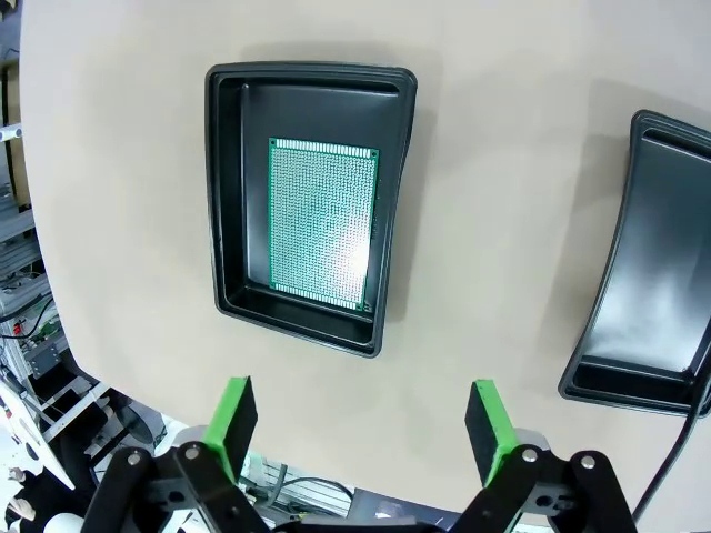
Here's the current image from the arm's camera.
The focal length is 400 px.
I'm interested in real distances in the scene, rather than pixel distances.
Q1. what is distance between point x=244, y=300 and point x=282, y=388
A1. 10.3cm

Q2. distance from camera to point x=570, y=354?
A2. 25.8cm

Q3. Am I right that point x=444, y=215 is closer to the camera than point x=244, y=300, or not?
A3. Yep

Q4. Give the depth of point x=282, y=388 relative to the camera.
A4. 36.3cm

